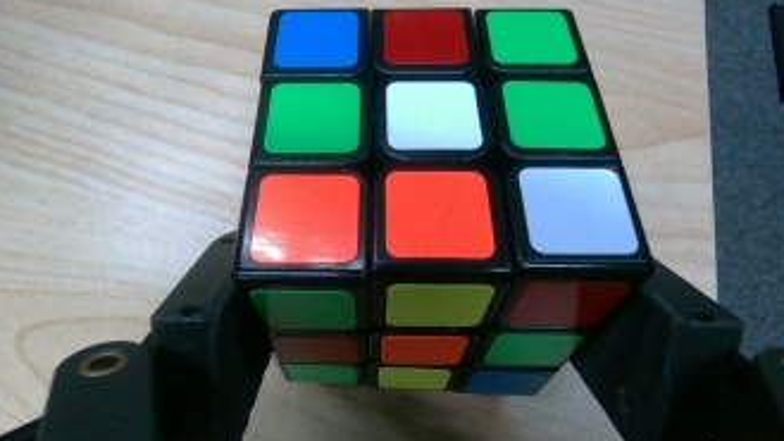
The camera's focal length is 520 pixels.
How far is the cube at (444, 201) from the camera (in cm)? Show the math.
True size ≈ 5.3 cm
Endpoints: (244, 201), (632, 201)
Apparent size = 632 − 244 = 388 px
Depth = focal length × true size ÷ apparent size = 520 × 5.3 ÷ 388 = 7.1 cm
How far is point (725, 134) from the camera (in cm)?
102.5
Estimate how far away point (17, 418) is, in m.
0.119
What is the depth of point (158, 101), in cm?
16.7
